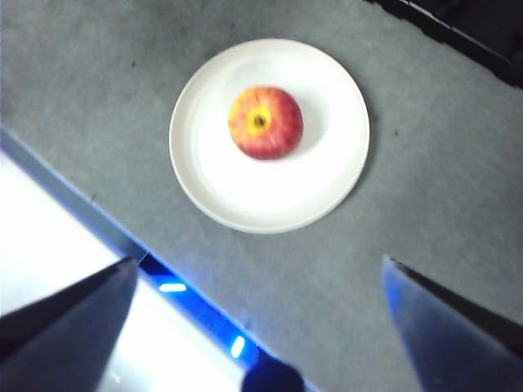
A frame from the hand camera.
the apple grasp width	0.069 meters
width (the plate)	0.202 meters
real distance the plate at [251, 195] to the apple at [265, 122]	0.081 meters
